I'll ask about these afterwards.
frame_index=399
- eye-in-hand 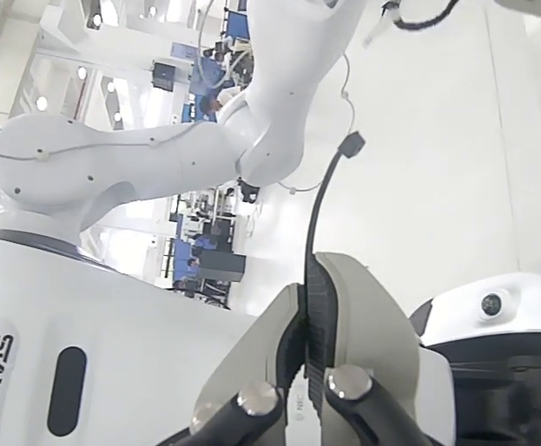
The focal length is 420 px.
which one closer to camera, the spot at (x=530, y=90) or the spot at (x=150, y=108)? the spot at (x=530, y=90)
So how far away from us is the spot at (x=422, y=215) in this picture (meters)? 1.96 m
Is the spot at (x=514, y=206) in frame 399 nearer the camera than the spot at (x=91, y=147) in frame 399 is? no
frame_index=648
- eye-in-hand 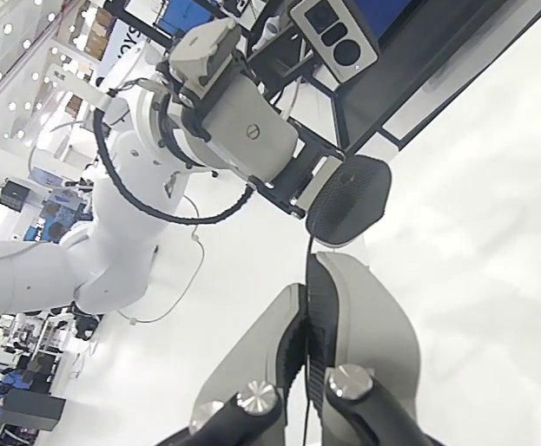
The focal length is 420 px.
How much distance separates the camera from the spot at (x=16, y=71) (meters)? 5.94 m
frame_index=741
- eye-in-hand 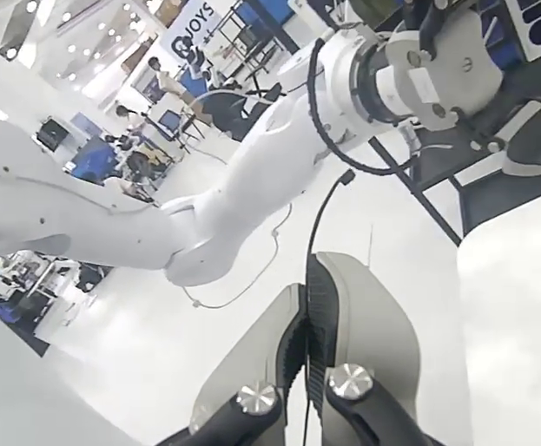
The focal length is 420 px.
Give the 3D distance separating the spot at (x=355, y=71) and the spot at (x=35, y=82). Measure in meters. 6.20 m
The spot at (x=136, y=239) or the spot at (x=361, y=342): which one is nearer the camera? the spot at (x=361, y=342)
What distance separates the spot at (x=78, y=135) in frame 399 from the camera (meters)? 0.49 m
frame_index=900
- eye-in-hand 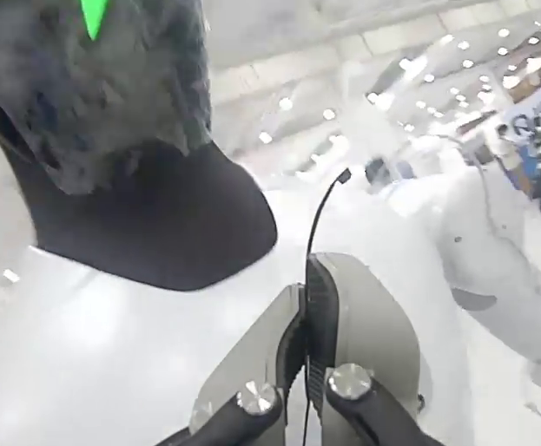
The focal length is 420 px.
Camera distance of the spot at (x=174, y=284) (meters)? 0.22 m
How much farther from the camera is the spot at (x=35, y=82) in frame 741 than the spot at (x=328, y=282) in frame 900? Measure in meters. 5.43 m
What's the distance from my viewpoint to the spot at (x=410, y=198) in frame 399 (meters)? 2.09 m
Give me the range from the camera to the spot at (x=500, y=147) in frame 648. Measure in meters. 0.42 m
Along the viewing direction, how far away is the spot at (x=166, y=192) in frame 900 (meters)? 0.25 m
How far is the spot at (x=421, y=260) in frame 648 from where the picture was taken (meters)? 0.43 m
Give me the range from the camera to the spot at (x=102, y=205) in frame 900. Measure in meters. 0.25 m
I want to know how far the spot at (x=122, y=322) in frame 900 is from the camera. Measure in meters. 0.21 m
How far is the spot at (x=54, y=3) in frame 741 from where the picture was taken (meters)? 5.73 m
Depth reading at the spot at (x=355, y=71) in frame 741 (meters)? 0.34 m
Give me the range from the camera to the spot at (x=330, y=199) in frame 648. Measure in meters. 0.25 m
